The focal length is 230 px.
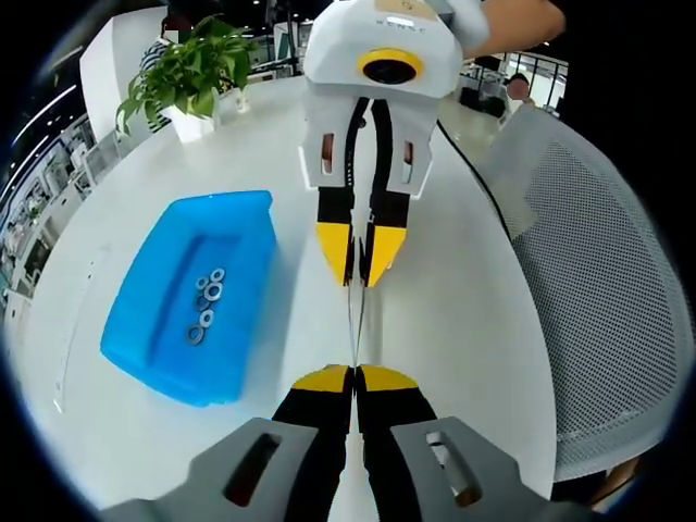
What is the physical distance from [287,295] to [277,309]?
14 millimetres

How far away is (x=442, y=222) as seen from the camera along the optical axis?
0.232 meters

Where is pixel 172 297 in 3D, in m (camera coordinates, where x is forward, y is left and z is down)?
(0.166, 0.171, 0.034)

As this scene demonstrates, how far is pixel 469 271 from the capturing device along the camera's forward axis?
19.3cm

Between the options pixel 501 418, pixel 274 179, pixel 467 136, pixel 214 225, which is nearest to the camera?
pixel 501 418

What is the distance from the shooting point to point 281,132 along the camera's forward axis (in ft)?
1.317

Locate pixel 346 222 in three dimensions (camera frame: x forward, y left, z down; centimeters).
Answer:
(13.9, 0.4, -2.4)

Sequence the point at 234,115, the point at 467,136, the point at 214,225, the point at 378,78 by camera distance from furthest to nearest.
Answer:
the point at 467,136 > the point at 234,115 > the point at 214,225 > the point at 378,78

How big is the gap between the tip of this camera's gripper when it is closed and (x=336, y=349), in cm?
3.8

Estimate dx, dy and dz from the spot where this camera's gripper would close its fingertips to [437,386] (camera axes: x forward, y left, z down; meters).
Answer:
(0.017, -0.054, 0.027)

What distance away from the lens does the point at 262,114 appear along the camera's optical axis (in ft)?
1.676

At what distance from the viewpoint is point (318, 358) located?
14.6 centimetres

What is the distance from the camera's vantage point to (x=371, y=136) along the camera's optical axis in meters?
0.375

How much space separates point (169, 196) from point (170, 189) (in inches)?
0.95

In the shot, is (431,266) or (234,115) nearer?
(431,266)

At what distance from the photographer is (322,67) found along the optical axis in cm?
7.7

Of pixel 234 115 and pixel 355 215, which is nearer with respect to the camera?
pixel 355 215

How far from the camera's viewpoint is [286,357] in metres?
0.146

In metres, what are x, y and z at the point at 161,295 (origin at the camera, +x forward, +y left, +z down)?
(0.159, 0.181, 0.032)

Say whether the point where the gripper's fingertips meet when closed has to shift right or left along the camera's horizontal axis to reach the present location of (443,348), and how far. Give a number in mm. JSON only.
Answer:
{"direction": "right", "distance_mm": 62}

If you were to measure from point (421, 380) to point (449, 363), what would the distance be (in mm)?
25

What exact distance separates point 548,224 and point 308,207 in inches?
11.18

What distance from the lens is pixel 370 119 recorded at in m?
0.444

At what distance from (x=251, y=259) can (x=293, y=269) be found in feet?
0.148

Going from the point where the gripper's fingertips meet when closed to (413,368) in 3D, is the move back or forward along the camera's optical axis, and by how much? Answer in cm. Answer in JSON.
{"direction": "forward", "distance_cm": 2.7}

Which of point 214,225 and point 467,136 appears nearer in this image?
point 214,225

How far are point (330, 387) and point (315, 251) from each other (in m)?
0.136
